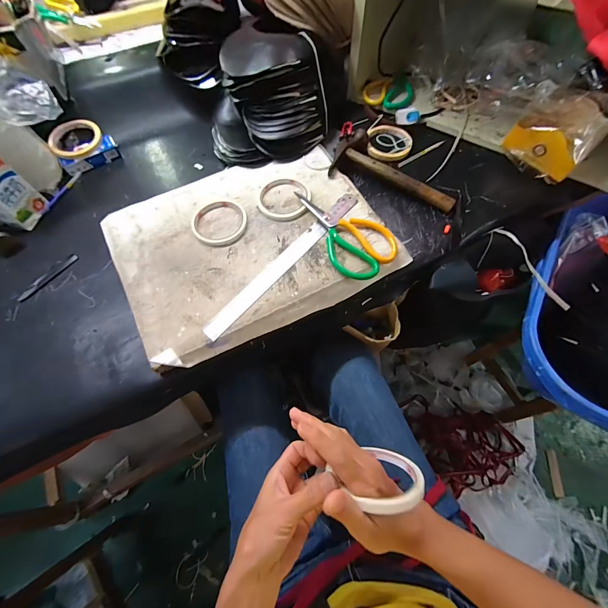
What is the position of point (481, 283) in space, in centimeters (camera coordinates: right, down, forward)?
(34.2, -3.9, 56.9)

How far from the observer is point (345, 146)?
537 millimetres

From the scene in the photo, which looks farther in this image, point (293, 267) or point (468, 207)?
point (468, 207)

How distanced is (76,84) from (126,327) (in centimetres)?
53.7

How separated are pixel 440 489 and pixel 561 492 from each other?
0.833 m

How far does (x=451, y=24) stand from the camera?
62.7 cm

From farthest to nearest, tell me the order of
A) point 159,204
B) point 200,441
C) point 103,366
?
point 200,441, point 159,204, point 103,366

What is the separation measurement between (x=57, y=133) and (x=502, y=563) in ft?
2.995

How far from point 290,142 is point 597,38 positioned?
41.7cm

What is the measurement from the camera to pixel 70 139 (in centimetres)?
59.5

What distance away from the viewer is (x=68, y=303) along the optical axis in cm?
45.1

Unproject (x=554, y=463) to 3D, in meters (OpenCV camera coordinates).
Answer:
(0.794, 0.504, 0.935)

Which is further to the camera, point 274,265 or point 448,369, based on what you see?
point 448,369

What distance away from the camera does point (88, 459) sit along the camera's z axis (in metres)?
0.903

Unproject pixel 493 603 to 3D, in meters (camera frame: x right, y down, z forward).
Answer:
(0.161, 0.253, 0.250)

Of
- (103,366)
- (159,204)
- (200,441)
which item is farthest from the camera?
(200,441)

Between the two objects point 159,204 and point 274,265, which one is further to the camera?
point 159,204

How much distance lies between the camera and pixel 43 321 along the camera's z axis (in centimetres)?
44.2

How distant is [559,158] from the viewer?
493 millimetres

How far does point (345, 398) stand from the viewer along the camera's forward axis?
1.544 ft

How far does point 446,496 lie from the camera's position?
405 millimetres

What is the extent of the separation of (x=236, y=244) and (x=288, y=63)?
319 millimetres

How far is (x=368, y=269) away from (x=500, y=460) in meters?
0.883
